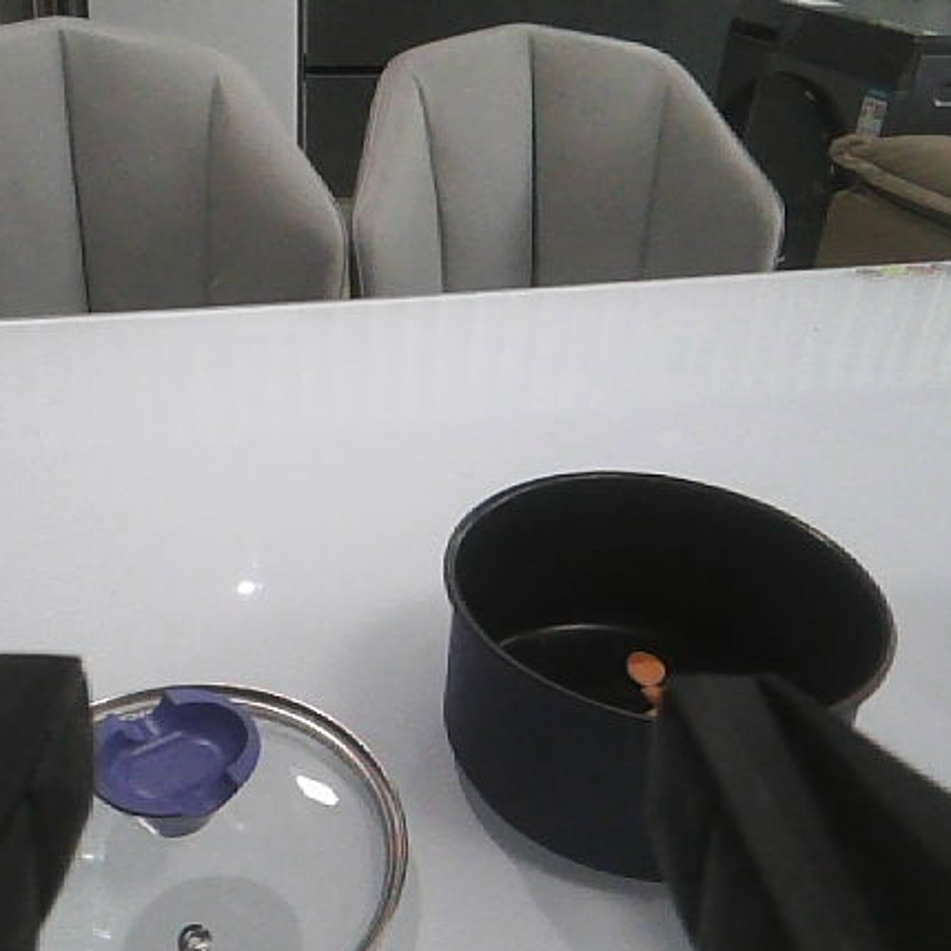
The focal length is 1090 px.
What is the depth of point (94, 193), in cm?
109.9
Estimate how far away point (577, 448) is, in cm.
72.1
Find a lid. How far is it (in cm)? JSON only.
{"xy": [196, 936], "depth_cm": 36.6}
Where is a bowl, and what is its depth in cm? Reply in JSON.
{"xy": [577, 570], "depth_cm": 52.4}
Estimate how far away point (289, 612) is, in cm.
55.3
